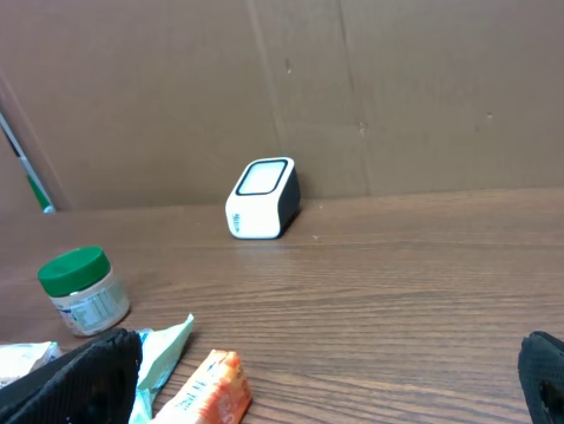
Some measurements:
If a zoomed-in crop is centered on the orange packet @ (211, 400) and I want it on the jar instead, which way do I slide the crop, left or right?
left
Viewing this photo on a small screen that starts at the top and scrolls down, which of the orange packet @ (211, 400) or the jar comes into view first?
the jar
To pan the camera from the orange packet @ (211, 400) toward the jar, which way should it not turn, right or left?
right
